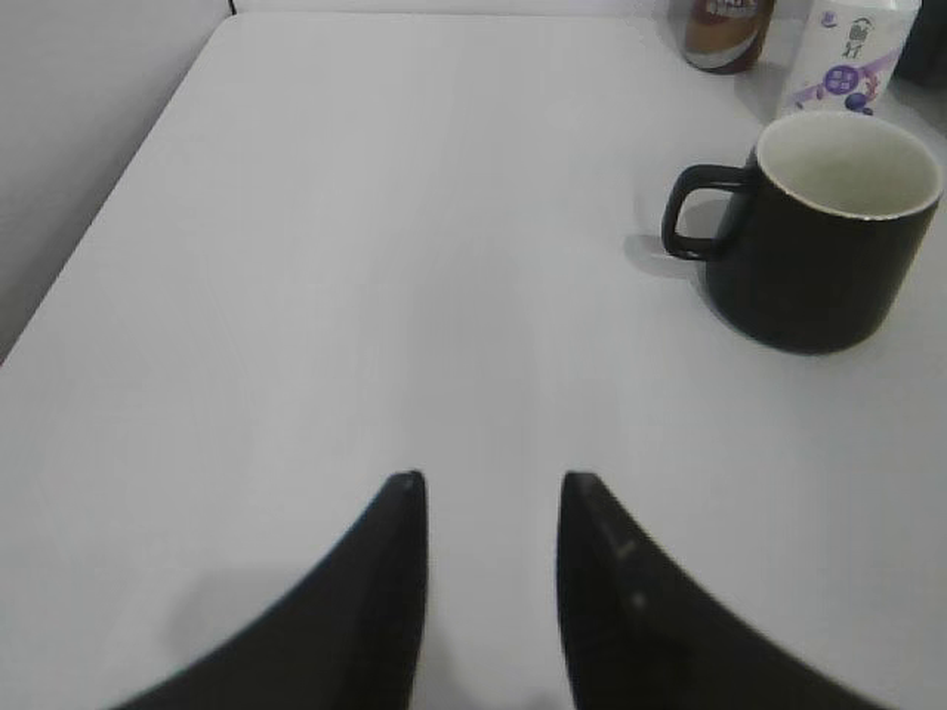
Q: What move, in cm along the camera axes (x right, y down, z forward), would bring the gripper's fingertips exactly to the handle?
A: (11.8, -10.4, 22.8)
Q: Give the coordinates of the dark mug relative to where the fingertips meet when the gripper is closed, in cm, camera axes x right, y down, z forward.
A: (18.3, -10.3, 25.6)
